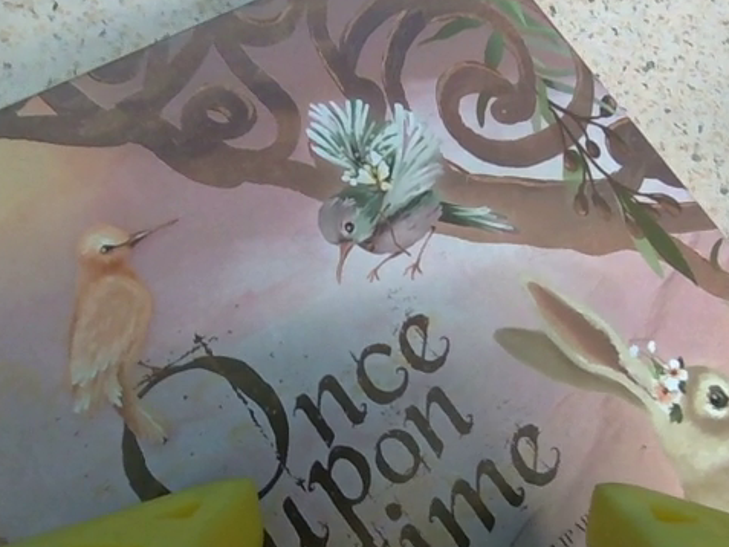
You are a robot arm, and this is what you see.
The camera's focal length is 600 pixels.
how about the tin at x=385, y=312, is it farther than 8 cm from the camera
Answer:
yes
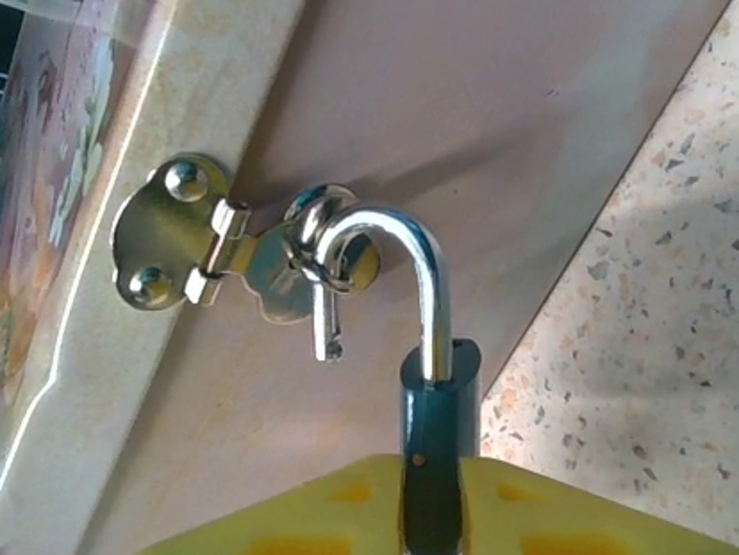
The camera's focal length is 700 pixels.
how about the hasp at x=179, y=243, is it farther than 4.8 cm from the camera
Answer:
yes
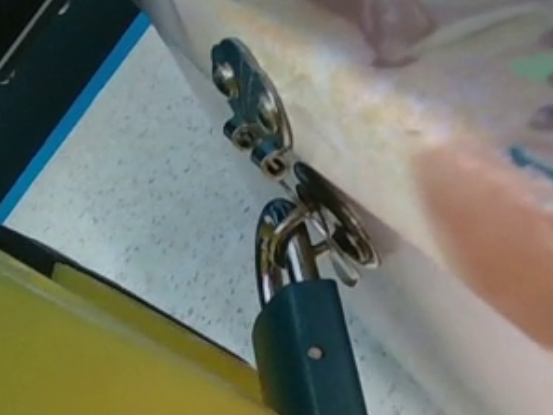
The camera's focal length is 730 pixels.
how about the padlock at x=317, y=388, is it farther than 20 cm from the camera
Answer:
no
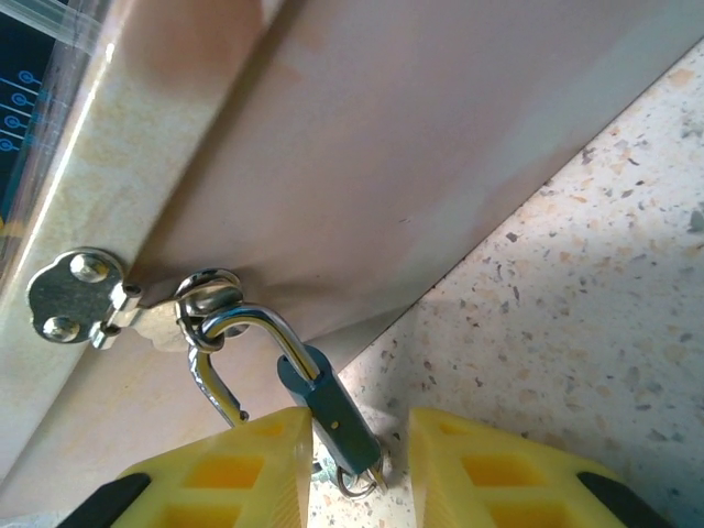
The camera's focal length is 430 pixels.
how about the spot at x=94, y=292, is it farther than 3 cm from the camera
Answer:
yes
